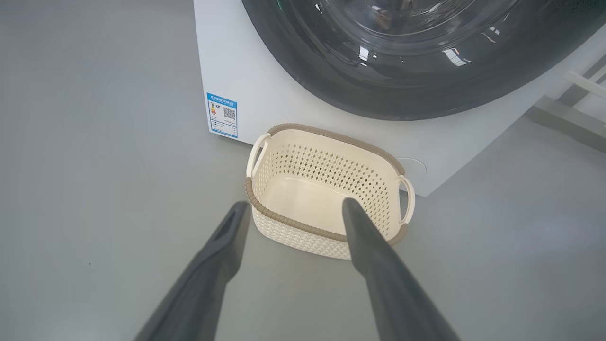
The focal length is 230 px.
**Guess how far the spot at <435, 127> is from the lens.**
409 mm or so.

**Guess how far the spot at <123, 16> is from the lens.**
775 mm or so.

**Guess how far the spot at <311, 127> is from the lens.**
457 mm or so.

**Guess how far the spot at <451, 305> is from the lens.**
421 mm or so.

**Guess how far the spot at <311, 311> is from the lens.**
369 mm or so.

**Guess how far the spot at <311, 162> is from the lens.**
507 mm or so.

